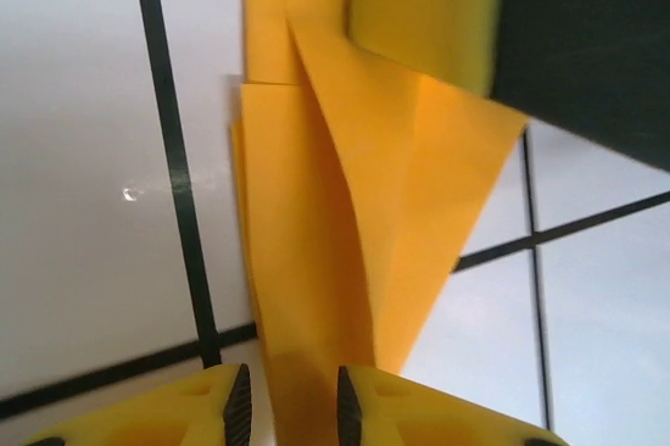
Operator: Before approaching the paper at [327, 221], how far must I move horizontally and vertically to be lined up?
[A] right 7mm, up 22mm
[B] right 7mm, down 22mm
Robot: [A] right 7mm, up 22mm
Operator: In this picture, how far from the camera is the paper at [327, 221]?
[A] 172mm
[B] 438mm
[C] 274mm
[D] 108mm
Robot: [D] 108mm
